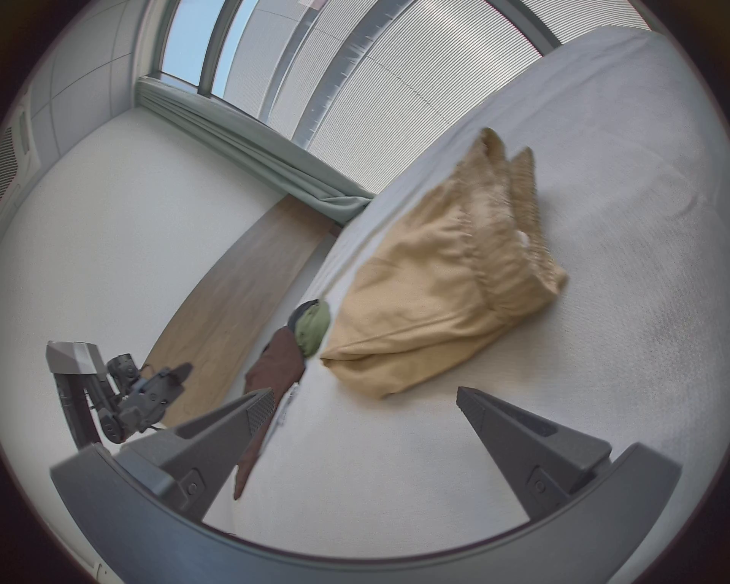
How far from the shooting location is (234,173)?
3.607 feet

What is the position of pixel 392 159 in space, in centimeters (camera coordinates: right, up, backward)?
(15.6, 74.2, -96.9)

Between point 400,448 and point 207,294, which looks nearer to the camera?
point 400,448

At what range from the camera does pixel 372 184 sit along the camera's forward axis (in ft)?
3.644

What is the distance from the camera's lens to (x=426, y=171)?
49.7 cm

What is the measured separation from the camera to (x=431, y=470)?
0.289 feet

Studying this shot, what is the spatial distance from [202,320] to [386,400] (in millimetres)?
949

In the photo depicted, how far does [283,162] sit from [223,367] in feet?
3.852

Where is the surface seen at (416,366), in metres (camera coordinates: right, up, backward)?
(0.037, -0.052, -0.131)

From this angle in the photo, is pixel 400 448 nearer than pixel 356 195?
Yes

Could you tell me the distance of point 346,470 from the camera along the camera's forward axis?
0.446 ft

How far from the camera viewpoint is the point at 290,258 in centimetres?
107.5

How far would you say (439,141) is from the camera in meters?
0.644

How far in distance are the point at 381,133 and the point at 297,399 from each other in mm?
1191

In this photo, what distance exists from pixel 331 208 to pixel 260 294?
66.0 cm

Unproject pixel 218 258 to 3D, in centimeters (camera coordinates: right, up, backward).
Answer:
(-77.2, 17.9, -88.4)

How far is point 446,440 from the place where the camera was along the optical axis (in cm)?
9.5

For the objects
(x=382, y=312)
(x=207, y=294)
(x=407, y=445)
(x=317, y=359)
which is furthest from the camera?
(x=207, y=294)

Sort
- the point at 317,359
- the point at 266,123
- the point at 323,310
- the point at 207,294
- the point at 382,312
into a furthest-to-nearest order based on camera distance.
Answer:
the point at 266,123 > the point at 207,294 > the point at 323,310 > the point at 317,359 > the point at 382,312

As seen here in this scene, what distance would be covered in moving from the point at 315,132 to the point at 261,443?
1.378 m

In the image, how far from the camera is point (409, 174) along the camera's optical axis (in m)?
0.693

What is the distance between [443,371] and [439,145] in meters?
0.772

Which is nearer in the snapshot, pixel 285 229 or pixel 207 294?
pixel 207 294
